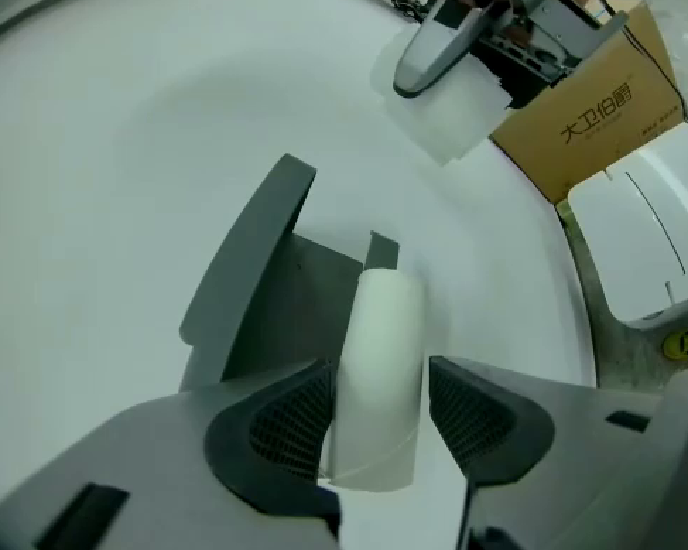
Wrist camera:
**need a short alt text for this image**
Robot gripper fingers around a white cylinder beside a grey holder on a round white table.

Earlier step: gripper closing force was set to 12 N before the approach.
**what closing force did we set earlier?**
12 N

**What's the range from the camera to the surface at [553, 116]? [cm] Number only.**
42.9

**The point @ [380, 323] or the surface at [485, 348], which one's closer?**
point @ [380, 323]

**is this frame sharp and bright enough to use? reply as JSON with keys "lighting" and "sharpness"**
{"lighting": "adequate, a bit dim and greenish", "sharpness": "slightly soft, main objects still clear"}

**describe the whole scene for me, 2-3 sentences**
A gripper's two dark-padded fingers are on either side of a white cylinder, next to a dark grey holder-like piece on a round white tabletop. At the top right, another gripper is at a white, papery-looking object. Beyond the table edge there's a brown cardboard box with Chinese lettering and a white seat or chair.

